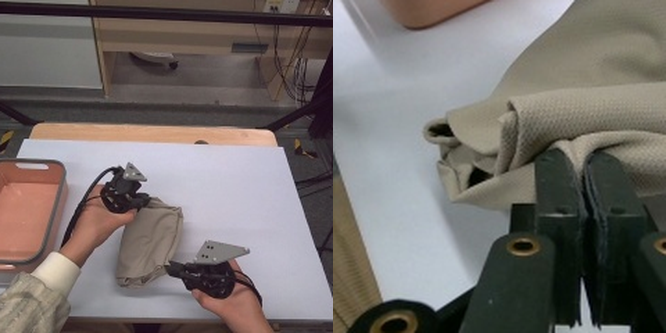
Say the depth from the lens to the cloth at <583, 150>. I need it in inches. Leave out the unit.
4.2

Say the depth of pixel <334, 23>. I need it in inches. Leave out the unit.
15.6

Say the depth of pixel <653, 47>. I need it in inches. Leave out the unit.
5.8

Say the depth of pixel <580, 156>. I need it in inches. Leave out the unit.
4.1

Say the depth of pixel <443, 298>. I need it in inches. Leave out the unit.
7.2

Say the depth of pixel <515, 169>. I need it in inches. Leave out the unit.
5.0

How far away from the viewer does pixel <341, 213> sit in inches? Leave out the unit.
12.6

